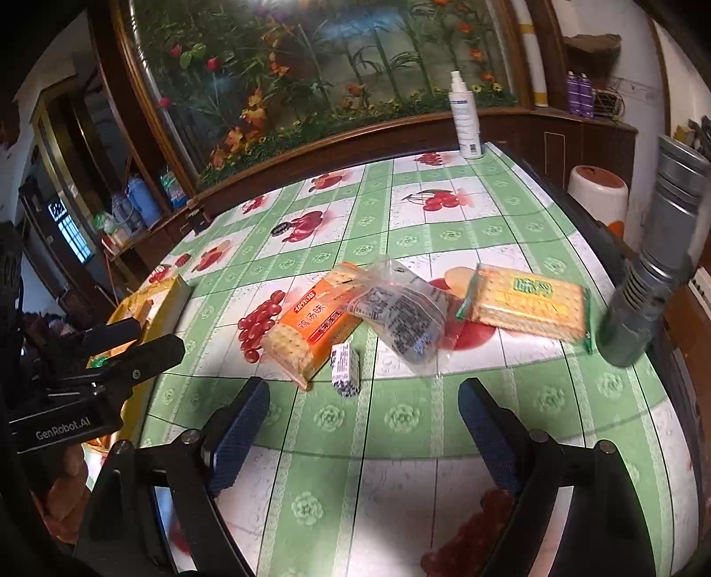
In this image, the depth of the spot at <205, 278> is roughly 0.395 meters.
The estimated distance from the spot at <205, 278> to the spot at <285, 531> is 0.391 meters.
In this photo, of the spot at <376, 415> and the spot at <428, 108>, the one closer to the camera is the spot at <376, 415>.
From the camera's viewpoint, the farther of the spot at <508, 428> and the spot at <372, 463> is the spot at <372, 463>.
